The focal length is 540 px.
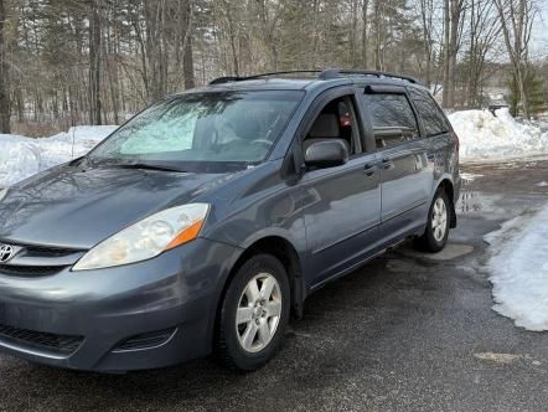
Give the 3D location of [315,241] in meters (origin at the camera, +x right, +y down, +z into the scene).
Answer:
(0.28, 0.24, 3.63)

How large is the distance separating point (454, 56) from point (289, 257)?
27.1m

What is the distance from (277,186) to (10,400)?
1912 millimetres

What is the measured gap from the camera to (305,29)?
29965 mm

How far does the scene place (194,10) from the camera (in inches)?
868

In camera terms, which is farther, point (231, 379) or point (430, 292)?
point (430, 292)

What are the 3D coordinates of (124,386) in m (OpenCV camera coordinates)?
(-0.86, 1.04, 3.13)

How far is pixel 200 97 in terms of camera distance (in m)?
4.39

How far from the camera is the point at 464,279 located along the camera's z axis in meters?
4.94

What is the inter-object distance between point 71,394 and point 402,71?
44.4 metres

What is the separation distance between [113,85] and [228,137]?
3804 cm

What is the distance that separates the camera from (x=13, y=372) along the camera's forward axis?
3.30 meters

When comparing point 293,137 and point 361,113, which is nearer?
point 293,137

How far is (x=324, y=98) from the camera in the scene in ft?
13.1

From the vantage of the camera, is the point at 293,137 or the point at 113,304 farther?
the point at 293,137

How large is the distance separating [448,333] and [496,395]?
0.86 m

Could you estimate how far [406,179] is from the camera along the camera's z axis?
15.9ft

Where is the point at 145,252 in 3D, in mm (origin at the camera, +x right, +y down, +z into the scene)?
(-633, 229, 2673)

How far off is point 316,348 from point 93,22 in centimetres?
2870

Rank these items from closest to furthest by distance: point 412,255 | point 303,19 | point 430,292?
point 430,292 < point 412,255 < point 303,19

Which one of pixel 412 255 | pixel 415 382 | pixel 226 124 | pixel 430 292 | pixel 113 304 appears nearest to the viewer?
pixel 113 304

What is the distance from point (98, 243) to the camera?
268 cm

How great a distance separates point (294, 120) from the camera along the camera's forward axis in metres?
3.69
